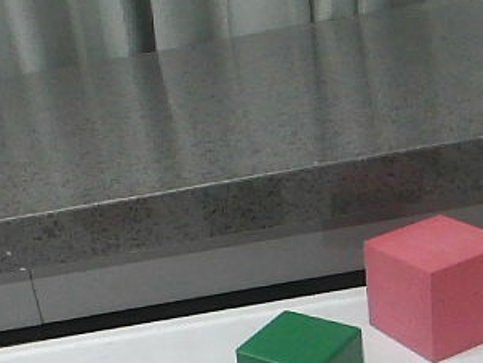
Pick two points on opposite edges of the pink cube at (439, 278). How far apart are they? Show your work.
Real size ≈ 9.2 cm
Edge pixels: (439, 216), (439, 360)
Apparent size = 360 - 216 = 144 px
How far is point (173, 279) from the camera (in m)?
0.553
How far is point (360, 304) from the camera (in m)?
0.529
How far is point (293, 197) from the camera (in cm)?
52.4
